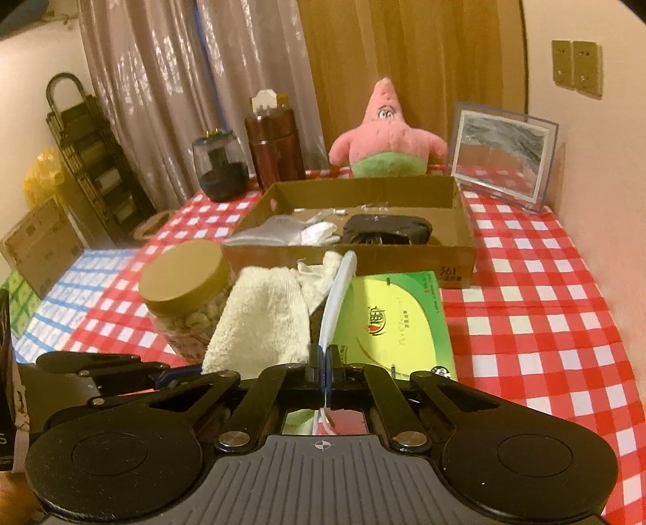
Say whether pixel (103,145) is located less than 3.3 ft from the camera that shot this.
no

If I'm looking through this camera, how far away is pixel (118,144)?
5.8 ft

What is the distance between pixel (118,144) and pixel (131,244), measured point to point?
2.7 ft

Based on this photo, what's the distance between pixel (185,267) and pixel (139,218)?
7.6 ft

